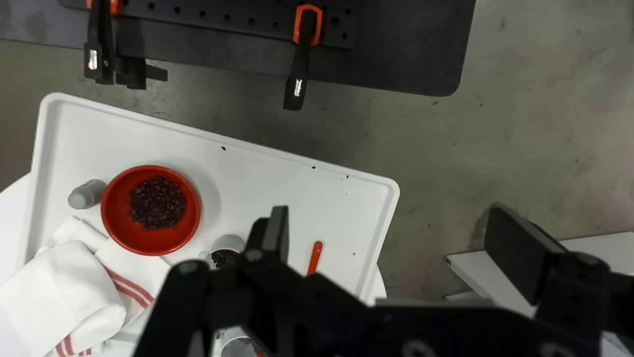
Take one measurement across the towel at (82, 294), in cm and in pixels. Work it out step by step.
Physical span ~ 20.0 cm
Opposite edges: (38, 251), (119, 330)
Span in the image = sqrt((119 - 38)**2 + (330 - 251)**2) = 113 px
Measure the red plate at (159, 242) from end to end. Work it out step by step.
Physical span ~ 16.7 cm
Opposite edges: (101, 210), (199, 210)
Span in the image = 199 - 101 = 98 px
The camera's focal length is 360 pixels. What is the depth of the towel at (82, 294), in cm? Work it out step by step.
Depth = focal length * physical span / span in the image = 360 * 20.0 / 113 = 63.7 cm
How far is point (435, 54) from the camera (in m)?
0.543
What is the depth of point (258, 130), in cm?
146.6
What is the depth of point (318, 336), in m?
0.085
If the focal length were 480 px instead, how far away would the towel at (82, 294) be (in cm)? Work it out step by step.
Depth = focal length * physical span / span in the image = 480 * 20.0 / 113 = 85.0 cm
